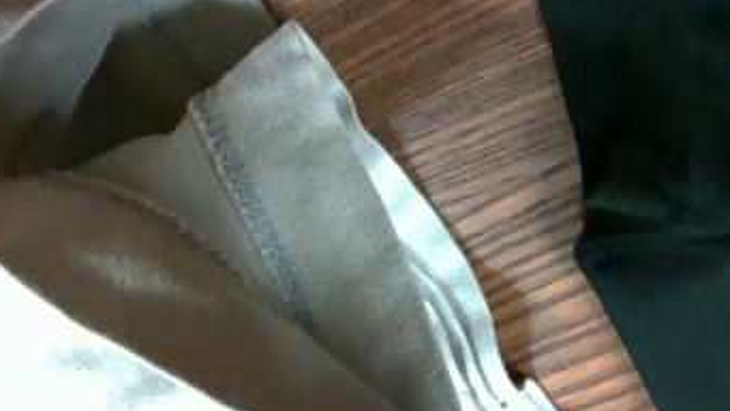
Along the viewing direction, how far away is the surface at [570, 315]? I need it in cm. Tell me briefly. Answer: Close to 16.3 cm.
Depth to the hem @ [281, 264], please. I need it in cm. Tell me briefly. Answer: 12.7 cm.
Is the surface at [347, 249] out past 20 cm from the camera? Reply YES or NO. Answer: NO
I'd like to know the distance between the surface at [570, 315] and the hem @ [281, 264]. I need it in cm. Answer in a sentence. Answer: I get 7.5 cm.
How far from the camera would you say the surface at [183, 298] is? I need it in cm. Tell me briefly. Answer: Roughly 11.2 cm.
